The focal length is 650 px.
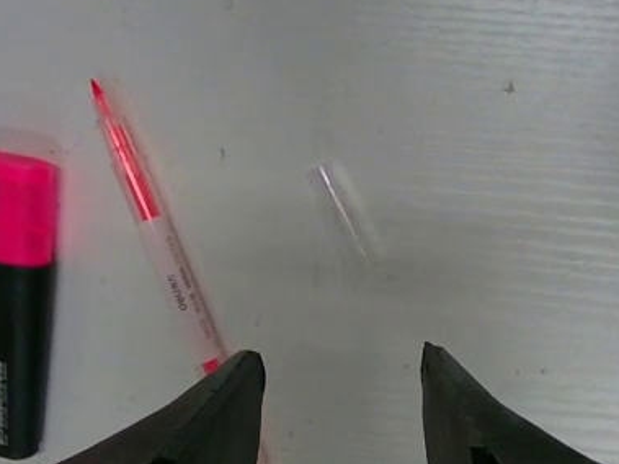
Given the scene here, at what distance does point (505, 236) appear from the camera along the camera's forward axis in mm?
186

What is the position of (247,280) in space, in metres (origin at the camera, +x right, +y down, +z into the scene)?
(-0.019, 0.016, 0.207)

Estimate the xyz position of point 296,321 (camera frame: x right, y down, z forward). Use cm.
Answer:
(-0.4, 2.8, 20.6)

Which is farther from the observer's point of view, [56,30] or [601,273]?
[56,30]

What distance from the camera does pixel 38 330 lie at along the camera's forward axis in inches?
8.60

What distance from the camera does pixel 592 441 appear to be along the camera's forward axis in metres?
0.188

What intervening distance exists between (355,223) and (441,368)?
0.266ft

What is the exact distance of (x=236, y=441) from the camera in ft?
0.362

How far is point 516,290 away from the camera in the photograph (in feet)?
0.614

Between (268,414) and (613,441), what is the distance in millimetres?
110

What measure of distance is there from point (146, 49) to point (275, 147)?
0.161 ft

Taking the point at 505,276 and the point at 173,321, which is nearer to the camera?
the point at 505,276

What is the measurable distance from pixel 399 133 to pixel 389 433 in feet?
0.312

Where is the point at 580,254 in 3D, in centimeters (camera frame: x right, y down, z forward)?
(7.9, 0.6, 18.1)

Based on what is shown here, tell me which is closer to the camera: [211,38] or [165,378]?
[211,38]

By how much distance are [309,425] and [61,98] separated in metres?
0.131

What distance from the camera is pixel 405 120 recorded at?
0.188 meters

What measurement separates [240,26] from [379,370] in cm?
11.2

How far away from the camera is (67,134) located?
0.214 metres

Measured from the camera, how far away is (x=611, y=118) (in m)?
0.174

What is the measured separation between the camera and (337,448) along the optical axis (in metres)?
0.209
